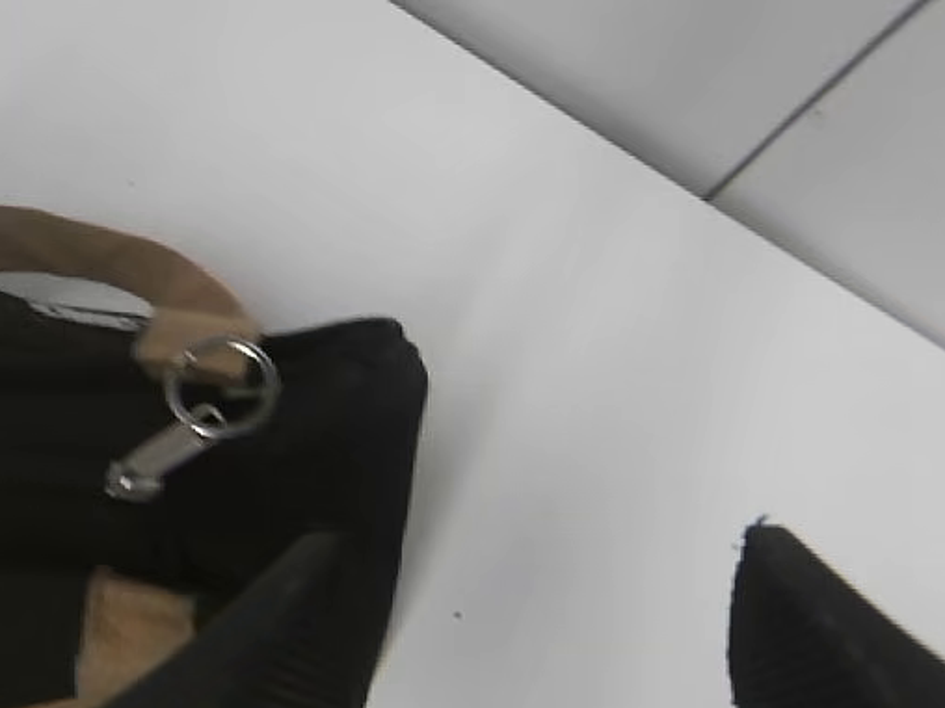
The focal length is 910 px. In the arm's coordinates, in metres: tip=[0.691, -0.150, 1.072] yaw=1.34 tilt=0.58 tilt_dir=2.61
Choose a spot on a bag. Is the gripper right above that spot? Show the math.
Bag: pixel (127, 530)
Where the gripper would land: (413, 551)
Offset right in the picture ≈ -0.106 m
Offset up in the picture ≈ 0.010 m
Picture right, in the arm's axes = (cos(yaw), sin(yaw)) = (cos(1.34), sin(1.34)) = (0.229, 0.973)
Picture up, in the arm's axes = (-sin(yaw), cos(yaw)) = (-0.973, 0.229)
Move = offset right · picture right + offset up · picture up = -0.106 · (0.229, 0.973) + 0.010 · (-0.973, 0.229) = (-0.034, -0.101) m
Target = tip + move = (0.691, -0.150) + (-0.034, -0.101) = (0.657, -0.251) m
Length of the move = √((-0.034)² + (-0.101)²) = 0.107 m
Lined up (within 0.02 m)? 0.107 ≥ 0.02, so no
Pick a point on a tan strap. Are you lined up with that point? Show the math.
Tan strap: pixel (2, 240)
Where the gripper would land: (413, 551)
Offset right in the picture ≈ -0.158 m
Offset up in the picture ≈ 0.121 m
Picture right, in the arm's axes = (cos(yaw), sin(yaw)) = (cos(1.34), sin(1.34)) = (0.229, 0.973)
Picture up, in the arm's axes = (-sin(yaw), cos(yaw)) = (-0.973, 0.229)
Move = offset right · picture right + offset up · picture up = -0.158 · (0.229, 0.973) + 0.121 · (-0.973, 0.229) = (-0.154, -0.126) m
Target = tip + move = (0.691, -0.150) + (-0.154, -0.126) = (0.537, -0.276) m
Length of the move = √((-0.154)² + (-0.126)²) = 0.199 m
Lined up (within 0.02 m)? 0.199 ≥ 0.02, so no
